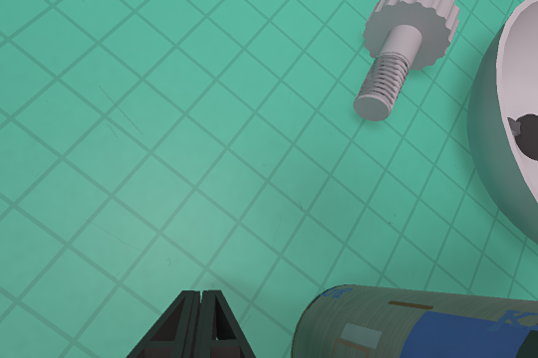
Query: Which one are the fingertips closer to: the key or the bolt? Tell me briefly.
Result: The bolt — that one's closer.
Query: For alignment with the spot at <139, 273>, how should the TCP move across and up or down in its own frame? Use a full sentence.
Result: Move the gripper 0.023 metres to the left and 0.006 metres up.
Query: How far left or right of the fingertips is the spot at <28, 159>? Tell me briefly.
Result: Should be 0.061 metres to the left.
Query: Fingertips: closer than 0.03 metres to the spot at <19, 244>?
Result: no
